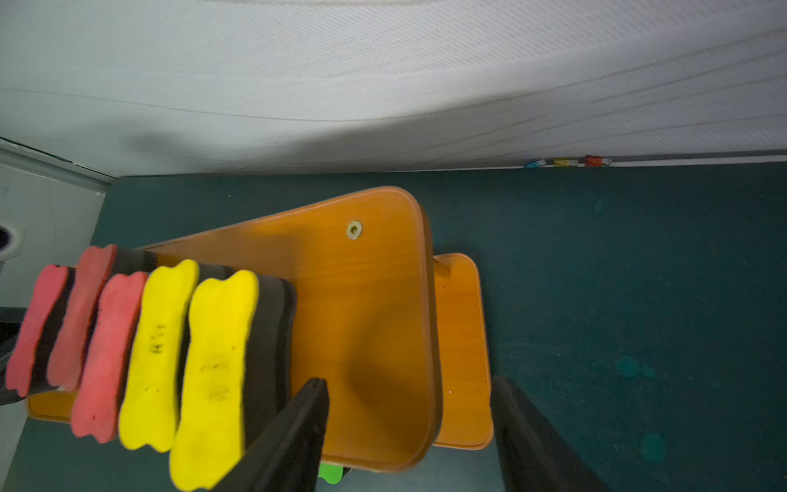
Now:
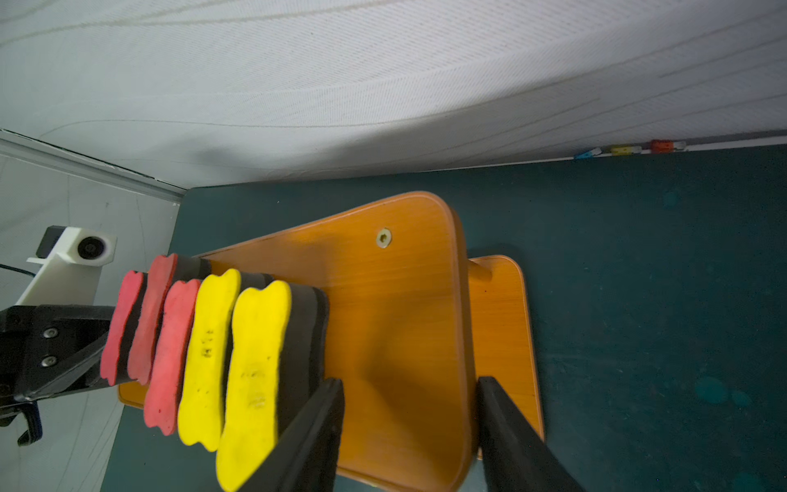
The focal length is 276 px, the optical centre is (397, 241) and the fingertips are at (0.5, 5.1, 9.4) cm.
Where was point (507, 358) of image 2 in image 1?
[464, 348]
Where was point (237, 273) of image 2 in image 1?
[194, 263]
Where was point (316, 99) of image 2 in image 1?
[280, 90]
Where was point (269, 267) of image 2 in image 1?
[228, 259]
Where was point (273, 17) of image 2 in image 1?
[238, 2]
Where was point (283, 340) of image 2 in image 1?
[250, 330]
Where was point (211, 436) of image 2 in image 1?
[162, 436]
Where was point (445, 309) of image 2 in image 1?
[415, 297]
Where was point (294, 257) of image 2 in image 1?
[258, 249]
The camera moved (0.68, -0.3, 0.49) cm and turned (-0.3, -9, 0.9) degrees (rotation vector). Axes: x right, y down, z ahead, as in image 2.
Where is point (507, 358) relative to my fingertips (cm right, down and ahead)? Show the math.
Match in image 1: (464, 348)
Lens distortion: small
Corrected for the turn = (464, 348) rotated by (0.3, 9, -0.9) degrees = (514, 351)
Disparity in x = 514 − 507 = 7 px, too small to triangulate
Depth ≈ 19.4 cm
Right of the camera ≈ 7.7 cm
Down from the camera ≈ 7.7 cm
From the fingertips = (right, down, depth) − fingertips = (7.7, 7.7, 19.4) − (0.5, 5.1, 9.4) = (7.2, 2.6, 10.0) cm
Between the fingers? no
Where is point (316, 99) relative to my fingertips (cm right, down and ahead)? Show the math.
Match in image 1: (280, 90)
Lens distortion: small, but non-square pixels can throw off triangulation
Depth ≈ 24.3 cm
Right of the camera ≈ -7.1 cm
Down from the camera ≈ -11.7 cm
From the fingertips = (right, down, depth) − fingertips = (-7.1, -11.7, 24.3) − (0.5, 5.1, 9.4) = (-7.6, -16.8, 14.9) cm
Between the fingers? no
